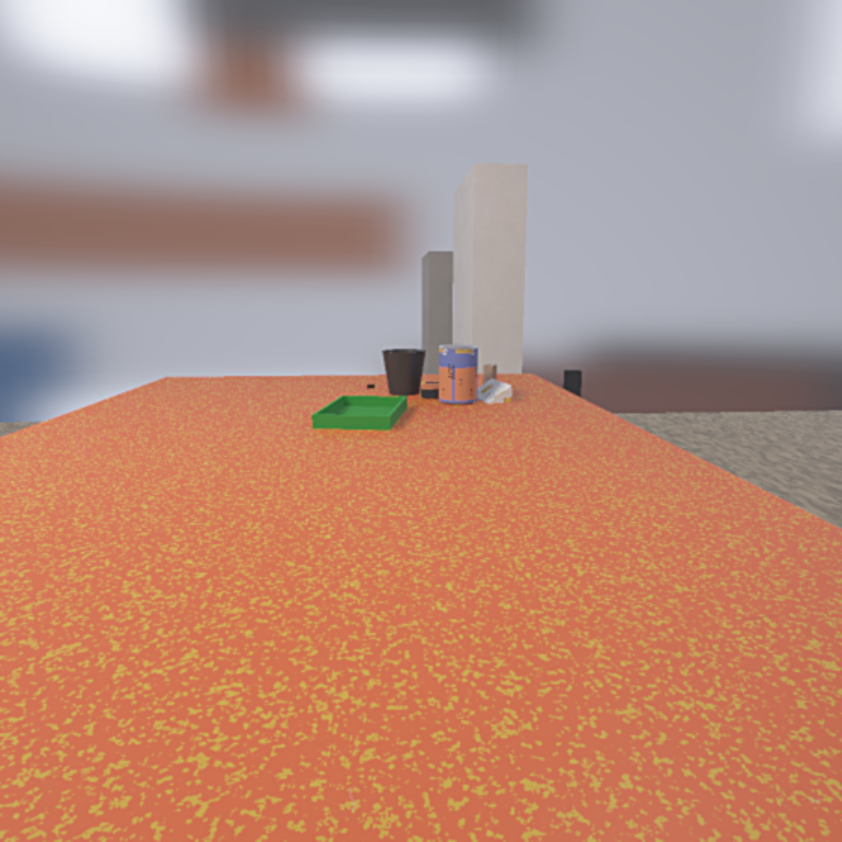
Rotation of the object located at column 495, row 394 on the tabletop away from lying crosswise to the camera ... 76 deg
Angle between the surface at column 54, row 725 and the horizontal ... 0 deg
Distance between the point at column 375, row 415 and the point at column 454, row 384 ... 10 in
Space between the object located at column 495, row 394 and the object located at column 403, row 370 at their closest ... 4 in
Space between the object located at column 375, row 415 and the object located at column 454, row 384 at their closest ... 3 in
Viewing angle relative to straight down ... 79 deg
